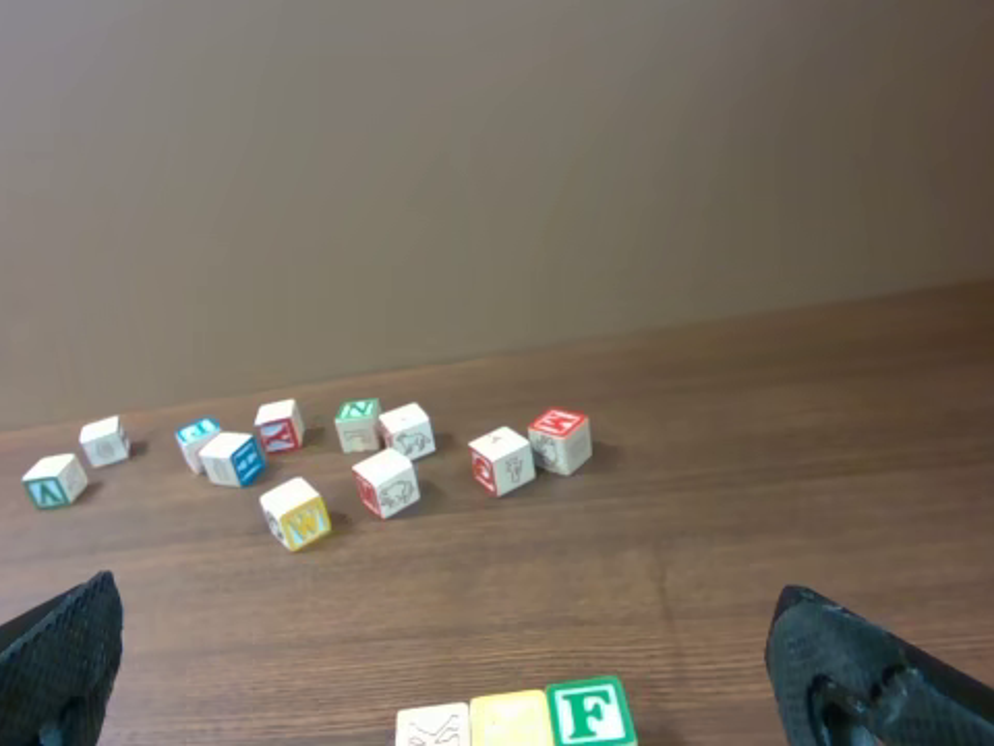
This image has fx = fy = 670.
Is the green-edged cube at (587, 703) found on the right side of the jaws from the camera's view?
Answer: Yes
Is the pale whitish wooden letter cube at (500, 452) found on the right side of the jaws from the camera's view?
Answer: Yes
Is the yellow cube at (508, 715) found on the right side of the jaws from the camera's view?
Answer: Yes
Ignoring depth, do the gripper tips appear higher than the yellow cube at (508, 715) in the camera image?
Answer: Yes
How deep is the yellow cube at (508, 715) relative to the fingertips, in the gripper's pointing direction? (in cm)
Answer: Roughly 10.7 centimeters
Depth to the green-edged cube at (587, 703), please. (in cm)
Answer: Roughly 25.5 centimeters
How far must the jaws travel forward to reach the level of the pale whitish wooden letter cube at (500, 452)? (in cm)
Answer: Roughly 29.7 centimeters
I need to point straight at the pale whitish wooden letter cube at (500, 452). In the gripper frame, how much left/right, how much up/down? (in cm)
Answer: 3.3 centimeters right and 15.4 centimeters down
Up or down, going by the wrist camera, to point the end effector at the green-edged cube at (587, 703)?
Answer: Down
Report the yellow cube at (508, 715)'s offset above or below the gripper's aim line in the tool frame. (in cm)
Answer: 15.5 centimeters down
